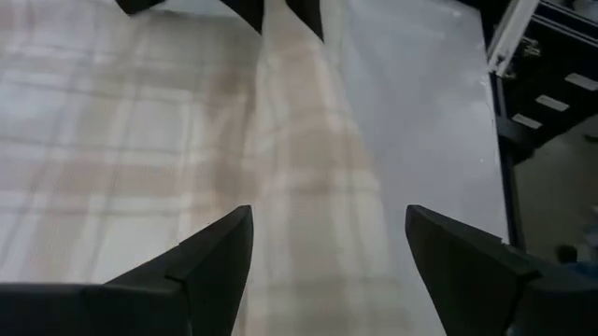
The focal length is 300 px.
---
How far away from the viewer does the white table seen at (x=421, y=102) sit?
Close to 10.5in.
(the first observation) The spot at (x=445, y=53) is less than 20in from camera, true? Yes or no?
Yes
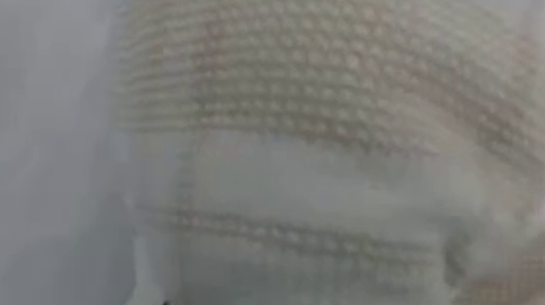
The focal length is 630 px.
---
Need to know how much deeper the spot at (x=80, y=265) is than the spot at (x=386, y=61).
About 1.7in.
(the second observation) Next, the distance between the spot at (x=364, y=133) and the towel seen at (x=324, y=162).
Close to 0.2in.
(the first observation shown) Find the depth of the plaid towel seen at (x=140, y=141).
7.3in, roughly.
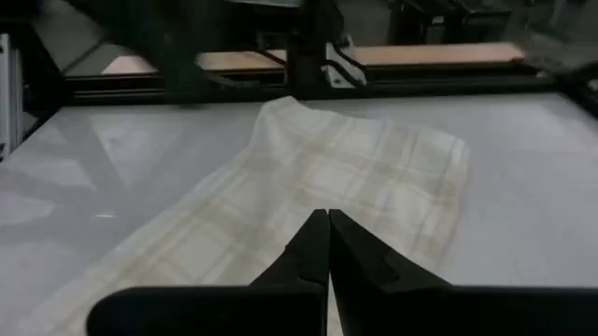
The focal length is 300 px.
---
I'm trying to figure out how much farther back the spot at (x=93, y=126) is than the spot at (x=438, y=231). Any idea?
Estimated 5.2in.
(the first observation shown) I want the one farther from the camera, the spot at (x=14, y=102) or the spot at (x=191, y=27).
Farther: the spot at (x=191, y=27)
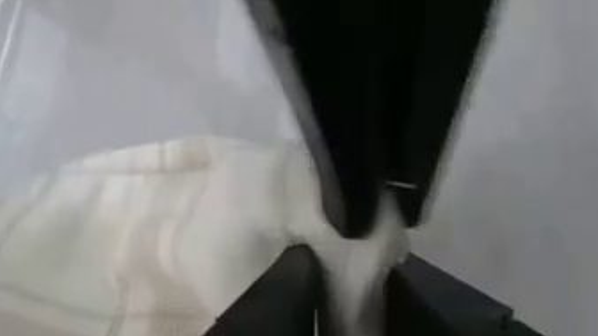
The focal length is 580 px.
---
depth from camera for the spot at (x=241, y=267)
Somewhere near 6.2in.
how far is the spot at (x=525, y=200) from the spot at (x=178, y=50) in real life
About 5.2in.
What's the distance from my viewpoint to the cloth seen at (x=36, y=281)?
Estimated at 7.2in.
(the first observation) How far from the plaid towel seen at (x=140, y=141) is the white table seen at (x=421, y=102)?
That's roughly 8.8in.
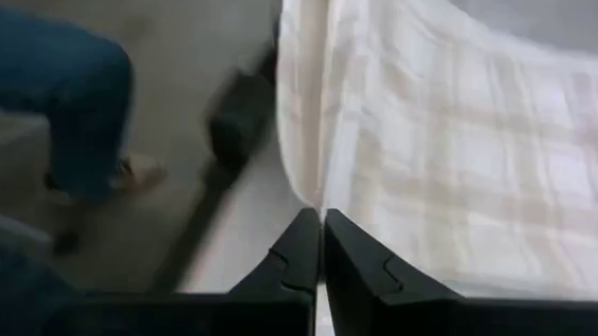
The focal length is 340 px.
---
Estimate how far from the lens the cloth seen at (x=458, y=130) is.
Depth: 10.7in.
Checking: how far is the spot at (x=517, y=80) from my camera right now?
Maybe 12.2in.
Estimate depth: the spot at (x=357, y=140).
The camera is 9.4in from the spot at (x=357, y=140).
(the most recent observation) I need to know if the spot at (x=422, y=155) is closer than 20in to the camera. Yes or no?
Yes
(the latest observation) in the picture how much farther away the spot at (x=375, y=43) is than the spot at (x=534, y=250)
About 2.0in further away.
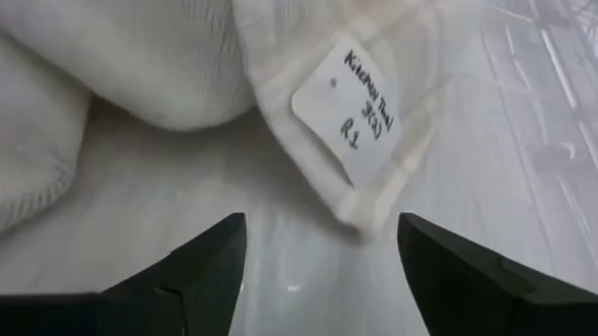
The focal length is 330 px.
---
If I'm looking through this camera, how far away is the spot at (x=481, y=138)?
The depth is 7.1in.
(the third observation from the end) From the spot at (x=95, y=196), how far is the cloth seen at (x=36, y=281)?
Just about 1.3in.
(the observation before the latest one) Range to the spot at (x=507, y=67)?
Around 12.4in.
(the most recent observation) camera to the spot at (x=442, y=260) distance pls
That's 3.1in.
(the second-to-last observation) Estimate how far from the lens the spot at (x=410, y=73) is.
About 11.3in from the camera.
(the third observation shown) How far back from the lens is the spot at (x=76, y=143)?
Close to 14.2in.
